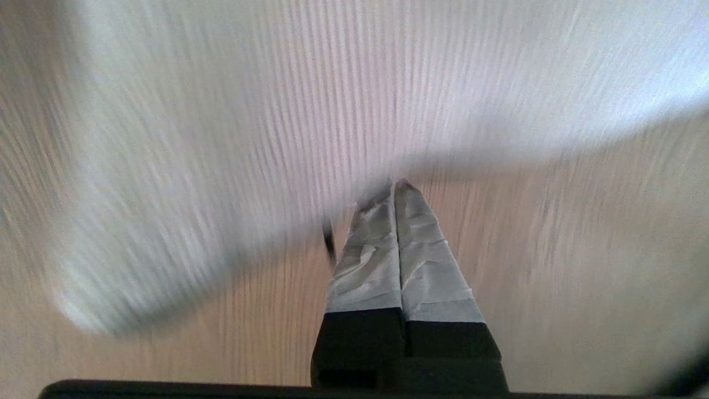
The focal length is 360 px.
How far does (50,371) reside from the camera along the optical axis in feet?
0.833

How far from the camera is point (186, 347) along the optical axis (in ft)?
1.008

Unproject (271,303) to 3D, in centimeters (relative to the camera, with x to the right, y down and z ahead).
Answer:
(-7.9, 9.3, 33.2)

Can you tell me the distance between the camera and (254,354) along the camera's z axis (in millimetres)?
348

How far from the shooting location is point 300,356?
375 millimetres

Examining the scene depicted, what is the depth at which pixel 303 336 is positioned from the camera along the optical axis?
14.44 inches

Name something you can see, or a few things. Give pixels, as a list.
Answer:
- cream fabric [277,110]

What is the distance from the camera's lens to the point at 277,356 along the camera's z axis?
36.3cm

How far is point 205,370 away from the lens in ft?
1.069

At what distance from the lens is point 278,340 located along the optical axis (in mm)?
355
